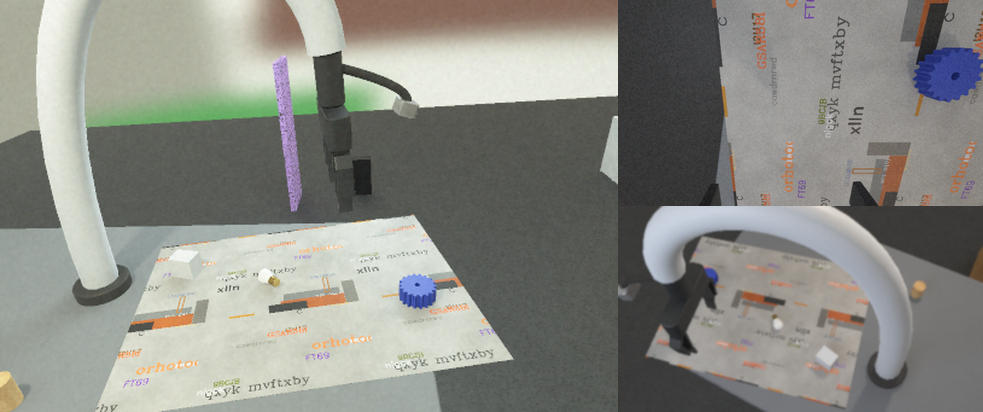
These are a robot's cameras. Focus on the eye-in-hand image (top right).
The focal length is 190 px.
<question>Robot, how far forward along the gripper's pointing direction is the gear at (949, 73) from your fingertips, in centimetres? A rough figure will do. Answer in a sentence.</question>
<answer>The fingertips would draw even with the gear at (949, 73) after a forward move of 7 centimetres.</answer>
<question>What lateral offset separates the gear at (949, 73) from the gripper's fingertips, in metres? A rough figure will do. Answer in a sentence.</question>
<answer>Laterally, the gear at (949, 73) lies away from the gripper tips by 0.17 metres to the right.</answer>
